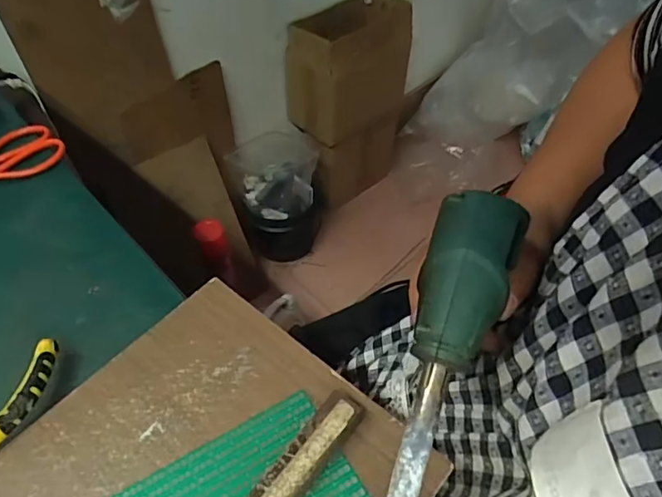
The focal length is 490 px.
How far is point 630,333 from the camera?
206mm

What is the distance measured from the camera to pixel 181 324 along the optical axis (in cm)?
32.9

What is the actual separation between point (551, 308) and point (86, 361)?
0.29 m

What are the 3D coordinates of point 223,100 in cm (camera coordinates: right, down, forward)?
(-22.0, -29.8, 97.4)

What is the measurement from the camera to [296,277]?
3.866 feet

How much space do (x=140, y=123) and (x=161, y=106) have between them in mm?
56

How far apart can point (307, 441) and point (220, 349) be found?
0.294ft

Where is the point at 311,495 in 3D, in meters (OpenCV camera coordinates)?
(-0.011, 0.132, 0.260)

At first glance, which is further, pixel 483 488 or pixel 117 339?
pixel 117 339

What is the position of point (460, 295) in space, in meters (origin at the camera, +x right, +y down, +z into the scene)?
(0.059, 0.022, 0.231)

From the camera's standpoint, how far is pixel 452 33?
1205mm

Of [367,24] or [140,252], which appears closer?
[140,252]

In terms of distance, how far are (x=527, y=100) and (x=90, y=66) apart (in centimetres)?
93.9

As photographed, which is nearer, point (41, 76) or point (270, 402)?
point (270, 402)

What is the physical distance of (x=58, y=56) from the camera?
0.77m

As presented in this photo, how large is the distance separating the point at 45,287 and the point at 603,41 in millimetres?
1093

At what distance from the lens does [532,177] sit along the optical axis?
355 mm

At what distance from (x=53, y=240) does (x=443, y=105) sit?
108.2 centimetres

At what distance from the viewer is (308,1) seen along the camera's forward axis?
79.0cm

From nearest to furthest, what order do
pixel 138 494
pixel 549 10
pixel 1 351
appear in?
pixel 138 494, pixel 1 351, pixel 549 10

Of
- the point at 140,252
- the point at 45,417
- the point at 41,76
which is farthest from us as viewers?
the point at 41,76

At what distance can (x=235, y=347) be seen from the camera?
0.32 m

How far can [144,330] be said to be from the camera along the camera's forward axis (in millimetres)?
335
